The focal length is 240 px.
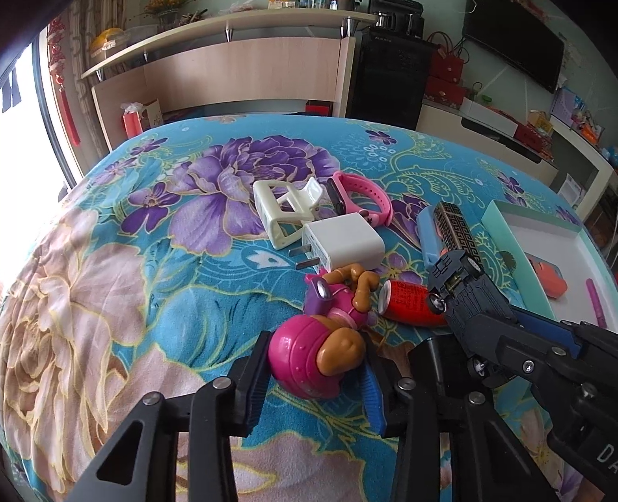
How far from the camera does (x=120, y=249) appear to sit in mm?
167

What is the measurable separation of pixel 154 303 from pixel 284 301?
9.0 centimetres

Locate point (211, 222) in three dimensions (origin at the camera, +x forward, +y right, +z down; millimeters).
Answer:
(192, -82, -26)

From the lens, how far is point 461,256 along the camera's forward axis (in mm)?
109

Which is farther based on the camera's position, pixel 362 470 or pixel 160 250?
pixel 160 250

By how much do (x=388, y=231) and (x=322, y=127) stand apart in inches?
8.86

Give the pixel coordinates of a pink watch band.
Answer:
(366,198)

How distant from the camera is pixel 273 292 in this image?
150mm

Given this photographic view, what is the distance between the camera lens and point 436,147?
32.6cm

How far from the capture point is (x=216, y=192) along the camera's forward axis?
8.59 inches

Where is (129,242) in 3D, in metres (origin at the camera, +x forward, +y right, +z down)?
(0.173, -0.161, -0.012)

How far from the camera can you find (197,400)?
0.200 ft

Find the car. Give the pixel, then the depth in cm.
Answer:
[461, 287], 10.5 cm

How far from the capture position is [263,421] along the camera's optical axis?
0.097m

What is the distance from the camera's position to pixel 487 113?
97.8cm

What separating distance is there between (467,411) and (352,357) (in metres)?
0.050

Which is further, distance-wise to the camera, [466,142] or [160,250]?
[466,142]

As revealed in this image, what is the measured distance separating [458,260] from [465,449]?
9.3cm

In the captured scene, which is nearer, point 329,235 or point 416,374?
point 416,374

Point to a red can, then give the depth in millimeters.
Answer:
(409,307), 130 millimeters

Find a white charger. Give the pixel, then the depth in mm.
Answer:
[343,242], 149 mm
